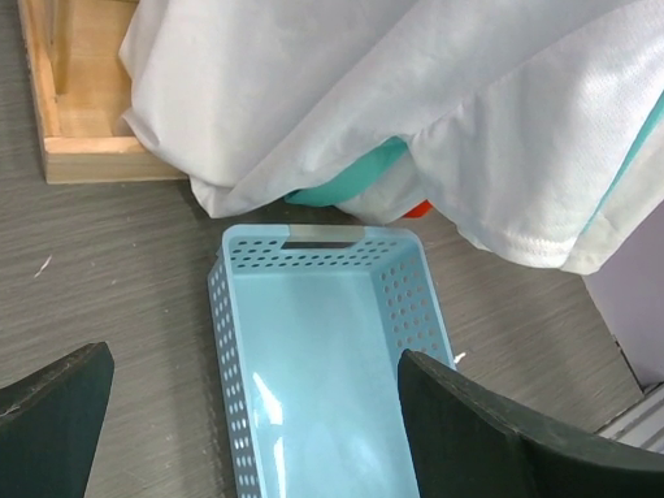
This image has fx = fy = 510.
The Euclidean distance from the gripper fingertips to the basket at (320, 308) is 388 millimeters.
